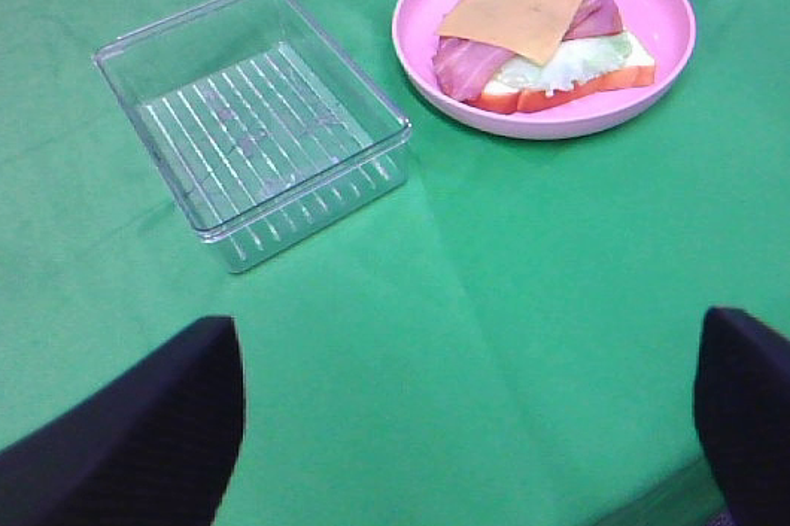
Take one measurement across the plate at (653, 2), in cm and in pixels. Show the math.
Physical span: about 20.6 cm
Opposite edges: (392, 34), (695, 34)
Apparent span = 695 - 392 = 303 px
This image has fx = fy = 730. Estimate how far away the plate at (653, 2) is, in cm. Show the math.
Depth = focal length * physical span / apparent span = 730 * 20.6 / 303 = 49.6 cm
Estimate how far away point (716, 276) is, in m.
0.410
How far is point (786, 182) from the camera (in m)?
0.451
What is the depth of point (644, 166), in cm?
46.4
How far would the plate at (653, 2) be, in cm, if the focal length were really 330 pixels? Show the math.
Depth = focal length * physical span / apparent span = 330 * 20.6 / 303 = 22.4 cm
